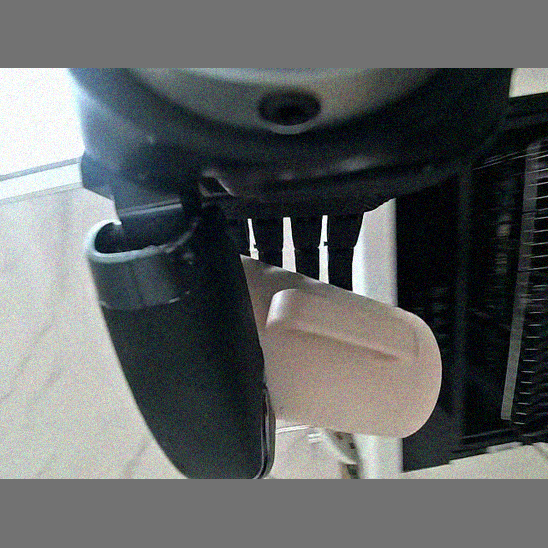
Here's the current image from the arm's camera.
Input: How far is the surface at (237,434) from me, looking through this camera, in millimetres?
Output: 68 millimetres
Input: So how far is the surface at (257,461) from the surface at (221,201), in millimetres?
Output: 72 millimetres
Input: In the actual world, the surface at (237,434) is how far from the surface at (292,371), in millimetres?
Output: 31 millimetres
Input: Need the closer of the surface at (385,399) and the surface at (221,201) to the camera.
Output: The surface at (221,201)
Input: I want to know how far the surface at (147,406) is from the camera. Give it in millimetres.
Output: 61 millimetres
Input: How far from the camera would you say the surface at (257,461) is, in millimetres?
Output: 73 millimetres
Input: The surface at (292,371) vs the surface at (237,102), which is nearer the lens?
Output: The surface at (237,102)
